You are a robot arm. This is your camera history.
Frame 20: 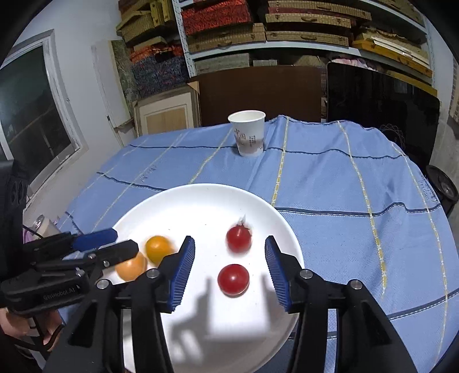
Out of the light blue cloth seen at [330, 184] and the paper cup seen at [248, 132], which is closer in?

light blue cloth

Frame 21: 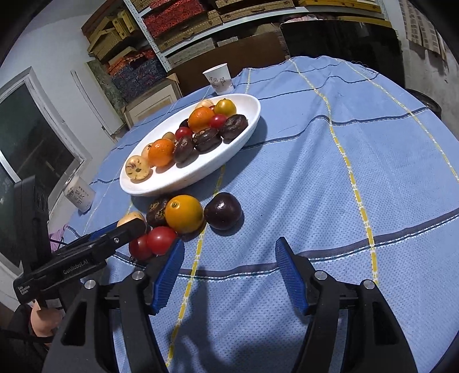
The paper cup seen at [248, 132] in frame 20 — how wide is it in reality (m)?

0.061

